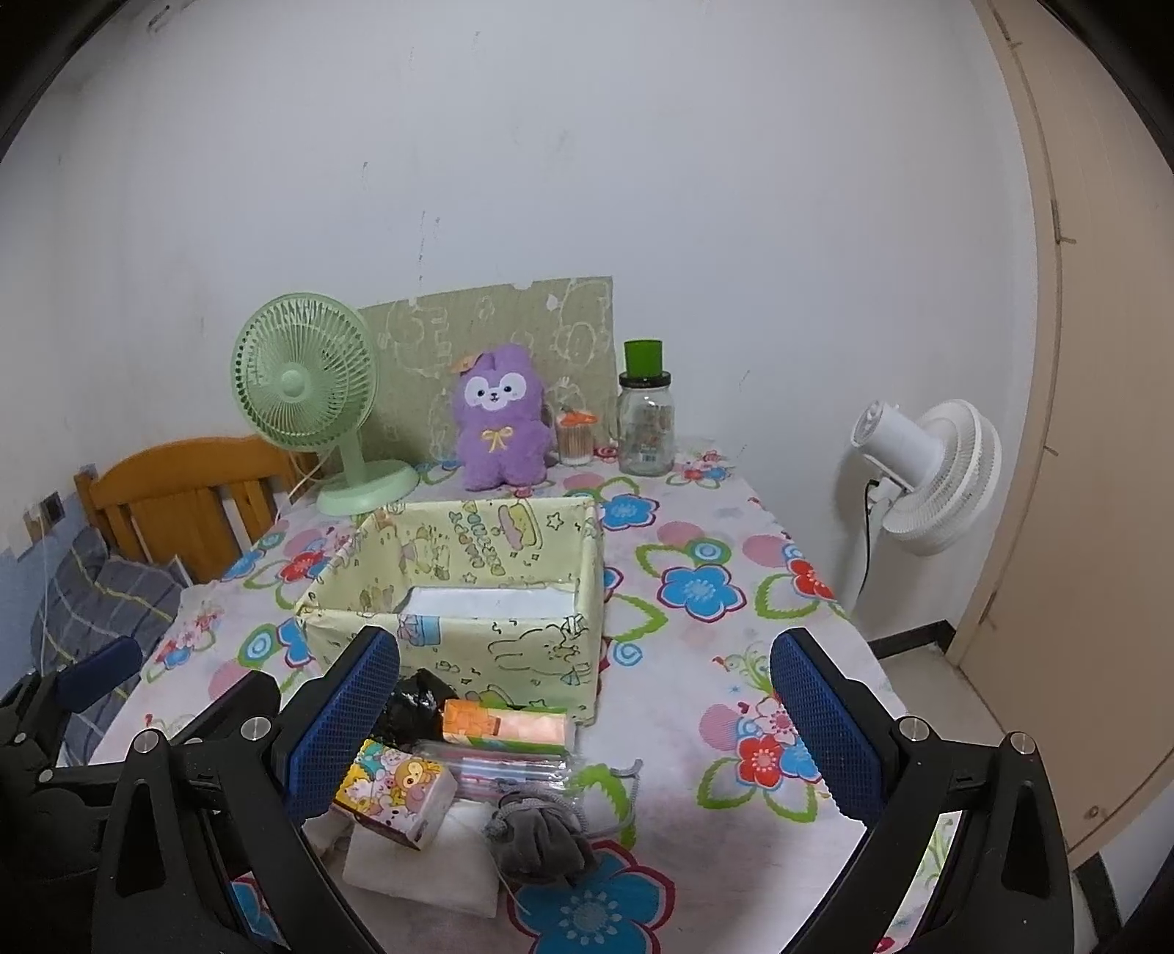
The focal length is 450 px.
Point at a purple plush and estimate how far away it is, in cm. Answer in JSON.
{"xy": [501, 419], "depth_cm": 61.1}
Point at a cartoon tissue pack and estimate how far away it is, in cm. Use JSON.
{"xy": [397, 793], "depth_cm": 18.5}
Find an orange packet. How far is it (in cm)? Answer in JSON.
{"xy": [507, 723], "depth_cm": 22.5}
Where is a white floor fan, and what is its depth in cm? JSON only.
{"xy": [928, 470], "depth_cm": 57.8}
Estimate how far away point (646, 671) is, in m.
0.317
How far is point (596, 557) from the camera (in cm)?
30.5
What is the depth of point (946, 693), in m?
0.910
